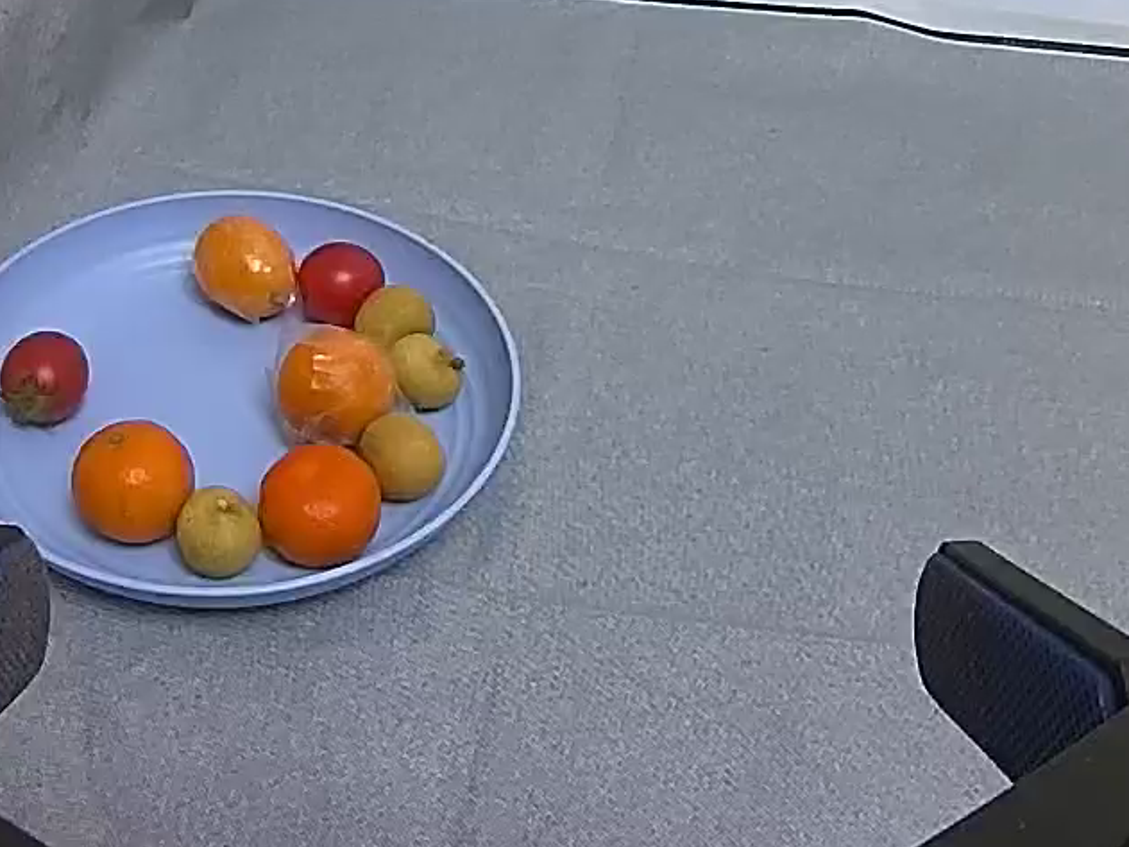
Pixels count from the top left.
how wide would u say the orange seen at [321, 495] is
Use m. Digits only. 0.037
If you measured straight from the orange seen at [321, 495] to the red fruit seen at [43, 373] with a ruler, what would you get? Use m. Digits only. 0.110
